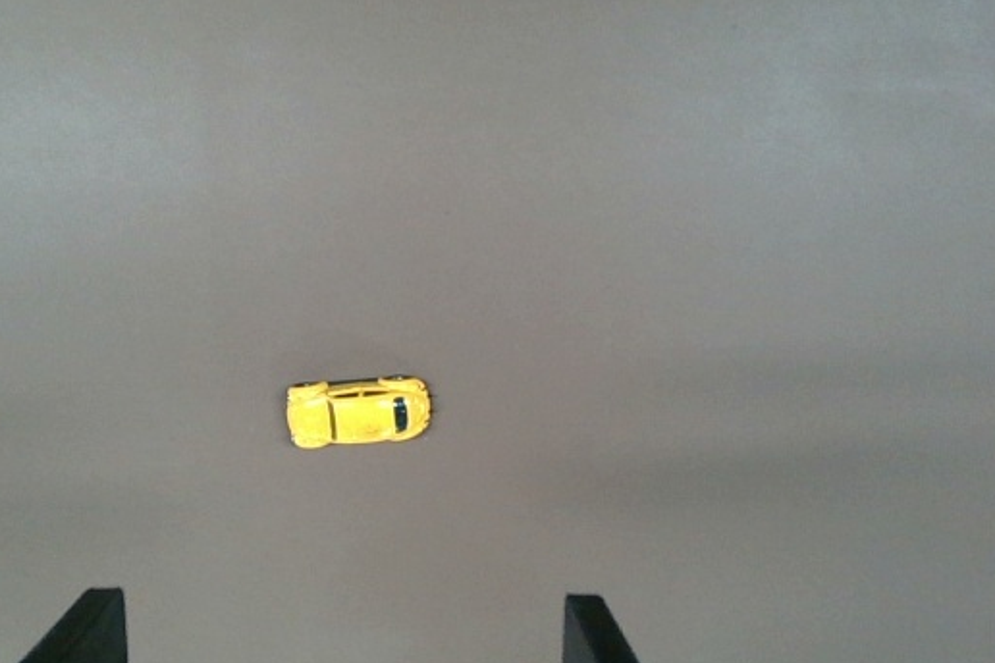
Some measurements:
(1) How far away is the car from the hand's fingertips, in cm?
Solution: 37.0cm
